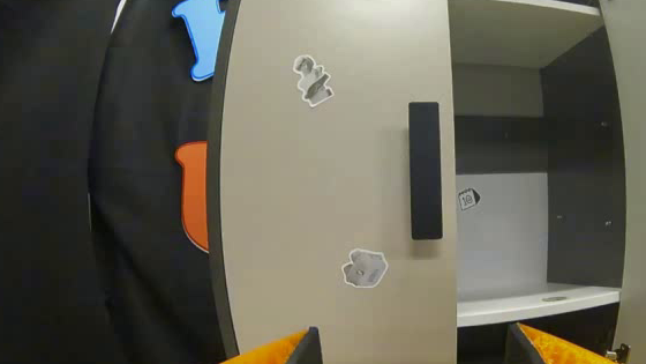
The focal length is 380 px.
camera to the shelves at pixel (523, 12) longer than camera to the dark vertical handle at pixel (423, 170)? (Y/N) Y.
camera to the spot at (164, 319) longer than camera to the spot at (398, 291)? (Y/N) Y.
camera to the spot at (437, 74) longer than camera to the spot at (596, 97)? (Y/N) N.
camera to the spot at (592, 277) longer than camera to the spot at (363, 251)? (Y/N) Y.
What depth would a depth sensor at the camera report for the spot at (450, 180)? 33.6 cm.
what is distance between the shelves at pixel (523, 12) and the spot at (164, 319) 101.6 cm.
